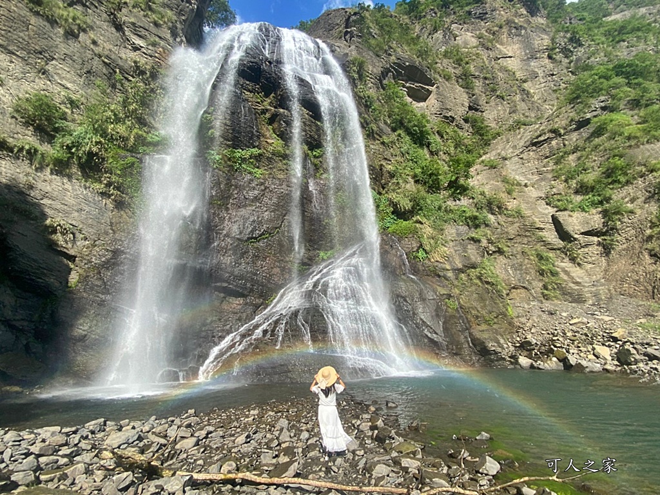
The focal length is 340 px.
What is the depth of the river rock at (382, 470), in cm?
433.2
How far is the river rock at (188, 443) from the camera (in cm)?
533.2
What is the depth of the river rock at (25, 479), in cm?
416.0
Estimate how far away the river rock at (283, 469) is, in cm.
442.6
